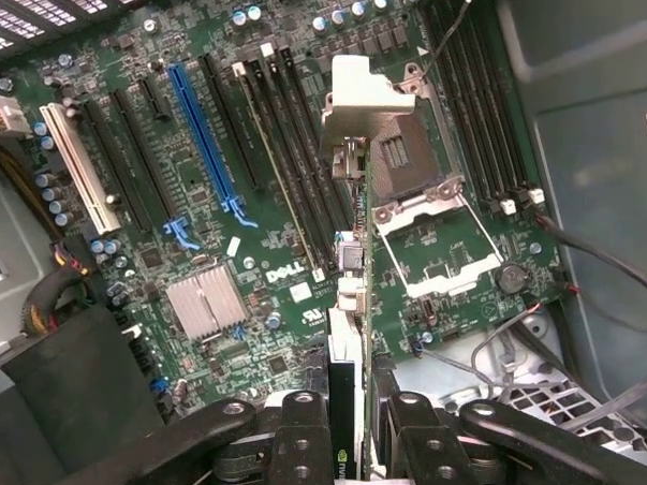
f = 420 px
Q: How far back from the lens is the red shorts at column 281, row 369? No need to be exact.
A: No red shorts in this image.
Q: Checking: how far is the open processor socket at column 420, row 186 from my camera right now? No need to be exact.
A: 11 inches.
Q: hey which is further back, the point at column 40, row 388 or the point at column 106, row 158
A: The point at column 106, row 158.
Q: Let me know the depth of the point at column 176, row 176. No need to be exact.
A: 11 inches.
